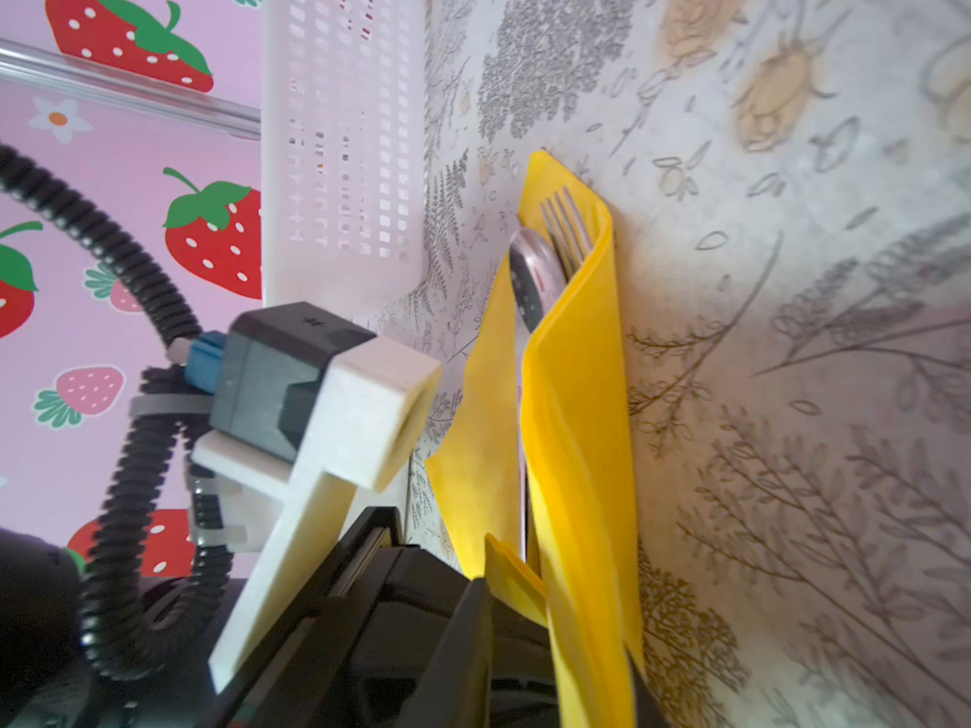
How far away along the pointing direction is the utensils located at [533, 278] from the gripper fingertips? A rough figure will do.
9 centimetres
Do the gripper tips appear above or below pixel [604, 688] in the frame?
above
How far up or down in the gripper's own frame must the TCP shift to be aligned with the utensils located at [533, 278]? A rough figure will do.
up: 4 centimetres
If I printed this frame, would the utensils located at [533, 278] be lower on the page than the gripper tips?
no
